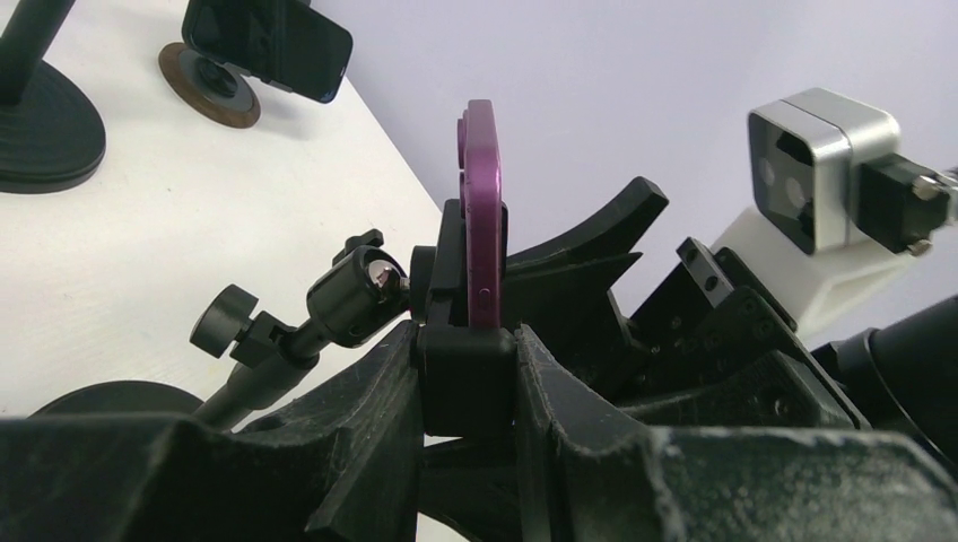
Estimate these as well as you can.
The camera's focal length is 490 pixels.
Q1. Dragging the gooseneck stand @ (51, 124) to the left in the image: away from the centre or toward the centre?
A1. Away from the centre

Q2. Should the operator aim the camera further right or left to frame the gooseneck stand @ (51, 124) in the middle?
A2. Left

